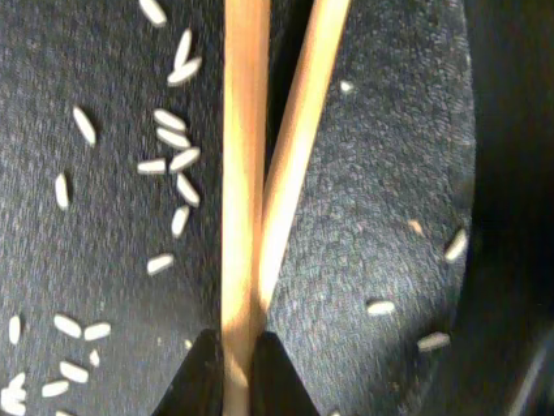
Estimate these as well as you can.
the point at 132,114 camera range (inches): 3.1
camera depth of the point at 237,119 (inches): 3.2
the point at 351,269 camera depth (inches): 3.8
camera depth of the point at 256,295 (inches): 3.8
